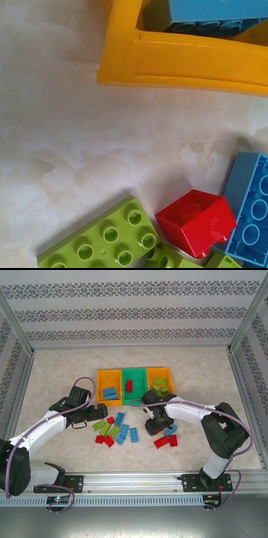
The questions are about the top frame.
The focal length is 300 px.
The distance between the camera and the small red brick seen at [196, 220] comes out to 15.5 centimetres.
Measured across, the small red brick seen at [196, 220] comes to 4.1 centimetres.
